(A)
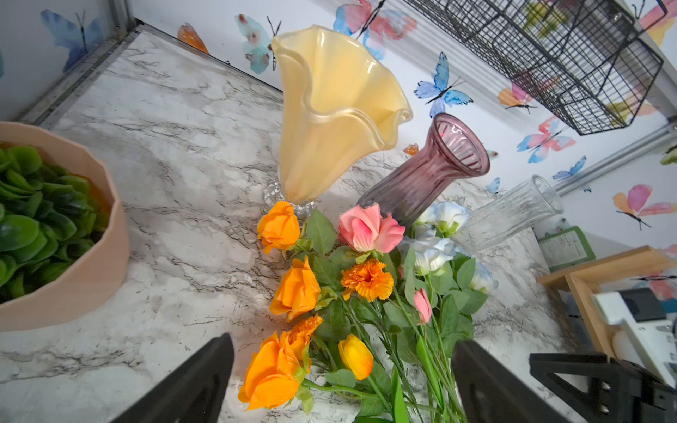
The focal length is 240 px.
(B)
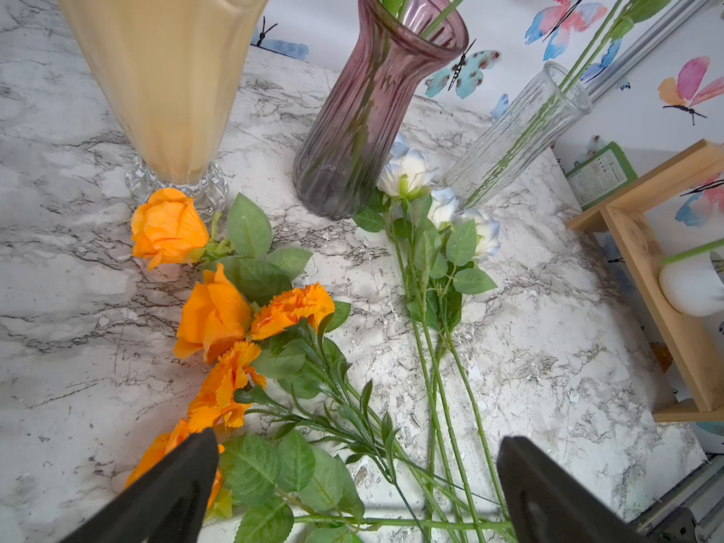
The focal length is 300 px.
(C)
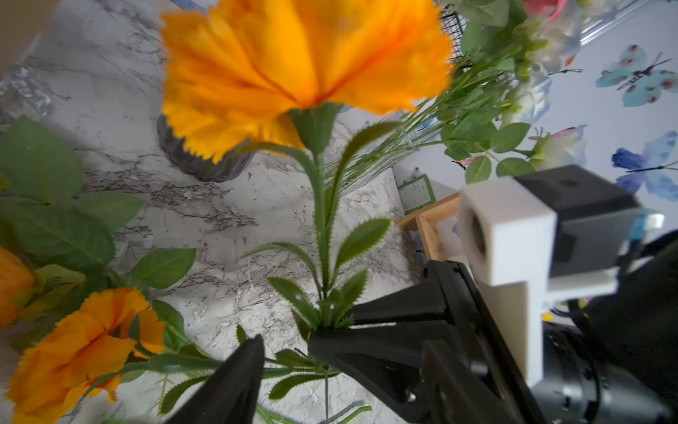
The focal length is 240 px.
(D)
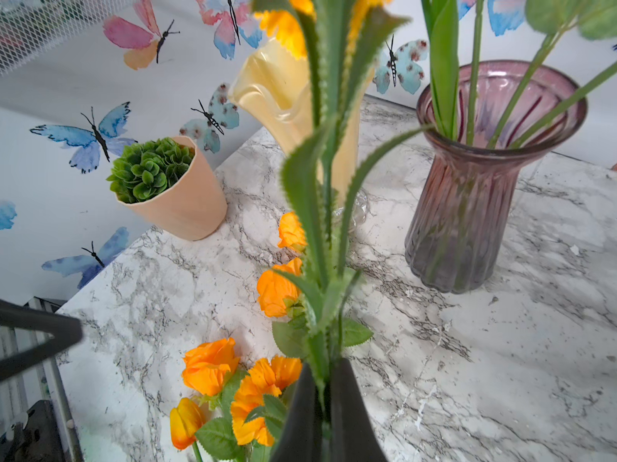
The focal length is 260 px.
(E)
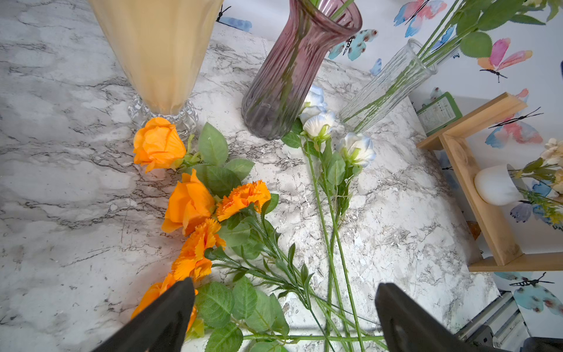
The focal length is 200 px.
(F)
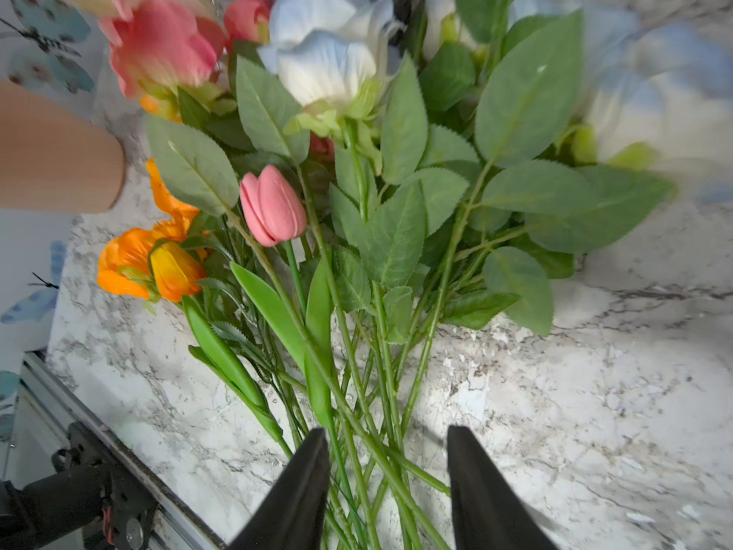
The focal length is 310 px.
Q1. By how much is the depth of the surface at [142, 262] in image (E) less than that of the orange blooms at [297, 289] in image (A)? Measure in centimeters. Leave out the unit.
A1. 5.9

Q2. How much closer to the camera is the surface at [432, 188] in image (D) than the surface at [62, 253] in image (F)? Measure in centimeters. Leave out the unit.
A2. 32.6

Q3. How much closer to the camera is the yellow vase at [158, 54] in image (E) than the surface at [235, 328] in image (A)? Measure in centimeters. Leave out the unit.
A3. 11.0

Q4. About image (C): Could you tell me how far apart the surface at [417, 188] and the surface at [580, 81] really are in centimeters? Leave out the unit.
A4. 47.6

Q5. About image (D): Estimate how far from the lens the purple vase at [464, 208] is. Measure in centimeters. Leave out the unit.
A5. 21.2

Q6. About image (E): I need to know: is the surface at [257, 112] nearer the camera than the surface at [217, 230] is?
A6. No.

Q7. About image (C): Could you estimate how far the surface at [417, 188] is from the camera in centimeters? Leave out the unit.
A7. 84.0

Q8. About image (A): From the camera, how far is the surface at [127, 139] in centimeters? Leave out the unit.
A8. 32.9

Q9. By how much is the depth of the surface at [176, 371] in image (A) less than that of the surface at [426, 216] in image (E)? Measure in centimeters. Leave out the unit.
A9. 44.4

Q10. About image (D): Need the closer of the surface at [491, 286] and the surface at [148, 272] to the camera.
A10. surface at [491, 286]

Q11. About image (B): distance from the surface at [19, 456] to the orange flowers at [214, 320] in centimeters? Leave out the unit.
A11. 14.7

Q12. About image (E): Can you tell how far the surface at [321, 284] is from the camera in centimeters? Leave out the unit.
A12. 32.4

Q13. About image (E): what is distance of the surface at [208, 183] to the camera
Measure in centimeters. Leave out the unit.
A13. 26.6

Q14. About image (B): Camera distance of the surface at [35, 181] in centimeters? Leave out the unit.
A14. 26.7

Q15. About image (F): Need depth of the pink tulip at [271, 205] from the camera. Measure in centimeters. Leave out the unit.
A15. 17.7

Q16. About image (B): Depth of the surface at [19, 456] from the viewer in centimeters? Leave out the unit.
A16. 20.1

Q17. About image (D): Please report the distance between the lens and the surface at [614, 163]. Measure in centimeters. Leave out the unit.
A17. 35.0

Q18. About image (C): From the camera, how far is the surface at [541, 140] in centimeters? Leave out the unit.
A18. 33.5

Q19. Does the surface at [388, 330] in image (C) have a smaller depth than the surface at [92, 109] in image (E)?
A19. Yes.

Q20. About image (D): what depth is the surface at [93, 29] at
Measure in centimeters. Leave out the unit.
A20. 41.0

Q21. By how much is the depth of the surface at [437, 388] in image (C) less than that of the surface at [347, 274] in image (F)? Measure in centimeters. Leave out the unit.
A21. 13.8

